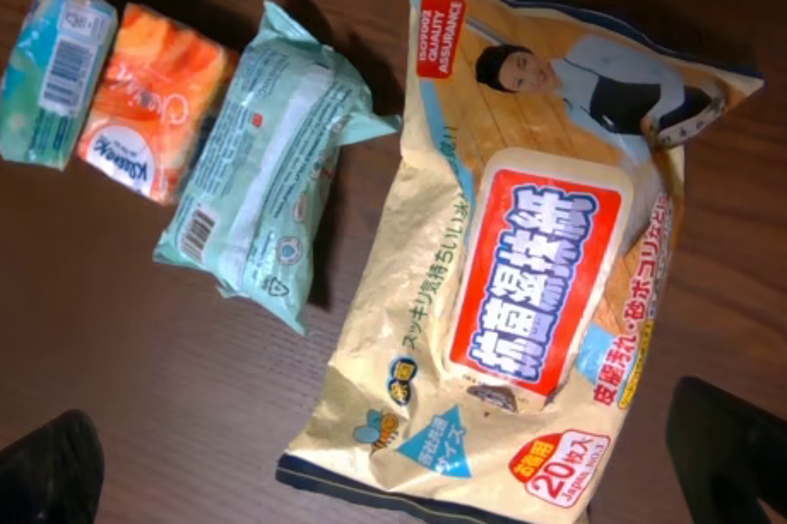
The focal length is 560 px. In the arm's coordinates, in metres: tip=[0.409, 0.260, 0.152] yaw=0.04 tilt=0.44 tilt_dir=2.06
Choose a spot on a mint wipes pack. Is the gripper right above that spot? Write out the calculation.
Mint wipes pack: at (296, 107)
Going straight down, the gripper lands at: (432, 316)
Offset right in the image ≈ -0.054 m
Offset up in the image ≈ 0.083 m
Image right, in the arm's axes = (cos(yaw), sin(yaw)) = (cos(0.04), sin(0.04)) = (0.999, 0.040)
Image up, in the arm's axes = (-sin(yaw), cos(yaw)) = (-0.040, 0.999)
Move = offset right × image right + offset up × image up = -0.054 × (0.999, 0.040) + 0.083 × (-0.040, 0.999) = (-0.057, 0.081) m
New position = tip + move = (0.409, 0.260) + (-0.057, 0.081) = (0.352, 0.341) m
Distance to move = √((-0.057)² + 0.081²) = 0.099 m
Lined up (within 0.02 m)? 0.099 ≥ 0.02, so no
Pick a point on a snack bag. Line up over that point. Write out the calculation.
Snack bag: at (483, 374)
Going straight down, the gripper lands at: (432, 316)
Offset right in the image ≈ 0.019 m
Offset up in the image ≈ -0.021 m
Image right, in the arm's axes = (cos(yaw), sin(yaw)) = (cos(0.04), sin(0.04)) = (0.999, 0.040)
Image up, in the arm's axes = (-sin(yaw), cos(yaw)) = (-0.040, 0.999)
Move = offset right × image right + offset up × image up = 0.019 × (0.999, 0.040) + (-0.021) × (-0.040, 0.999) = (0.020, -0.020) m
New position = tip + move = (0.409, 0.260) + (0.020, -0.020) = (0.429, 0.240) m
Distance to move = √(0.020² + (-0.020)²) = 0.028 m
Lined up before moving (within 0.02 m)? 0.028 ≥ 0.02, so no
